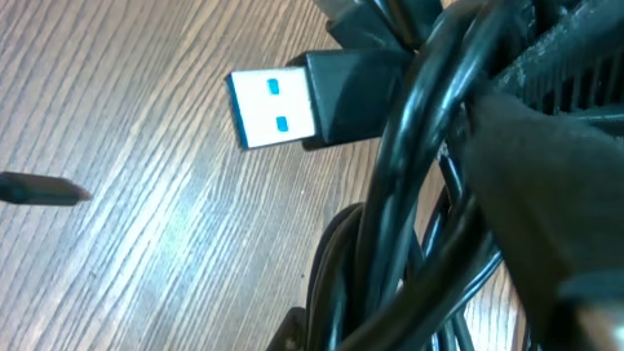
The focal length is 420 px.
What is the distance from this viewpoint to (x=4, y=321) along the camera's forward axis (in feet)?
0.942

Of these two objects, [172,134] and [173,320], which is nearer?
[173,320]

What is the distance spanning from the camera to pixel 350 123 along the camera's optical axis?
102 mm

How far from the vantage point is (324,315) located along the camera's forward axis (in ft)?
0.275

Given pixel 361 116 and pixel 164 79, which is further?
pixel 164 79

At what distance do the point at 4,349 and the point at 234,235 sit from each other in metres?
0.162

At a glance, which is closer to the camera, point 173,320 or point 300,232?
point 173,320

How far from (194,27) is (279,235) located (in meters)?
0.192

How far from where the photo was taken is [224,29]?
0.374m

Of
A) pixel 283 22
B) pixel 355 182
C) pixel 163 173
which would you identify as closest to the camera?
pixel 163 173

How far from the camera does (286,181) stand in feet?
1.146

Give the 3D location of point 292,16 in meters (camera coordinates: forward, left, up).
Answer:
(0.391, 0.017, 0.147)

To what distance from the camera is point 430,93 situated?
0.273ft

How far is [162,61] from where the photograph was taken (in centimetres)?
35.5

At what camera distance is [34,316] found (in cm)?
29.1

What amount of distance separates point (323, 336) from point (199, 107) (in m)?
0.298

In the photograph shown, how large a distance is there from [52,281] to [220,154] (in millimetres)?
146

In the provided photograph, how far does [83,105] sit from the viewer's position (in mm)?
334

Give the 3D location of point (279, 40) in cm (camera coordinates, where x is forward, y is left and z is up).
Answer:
(38.2, 2.8, 12.1)

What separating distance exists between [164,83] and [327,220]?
17.3 cm

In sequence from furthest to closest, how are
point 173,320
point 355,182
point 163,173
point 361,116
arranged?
point 355,182
point 163,173
point 173,320
point 361,116

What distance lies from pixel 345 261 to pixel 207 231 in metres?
0.254

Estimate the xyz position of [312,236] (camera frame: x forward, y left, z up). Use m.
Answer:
(0.341, -0.001, -0.050)
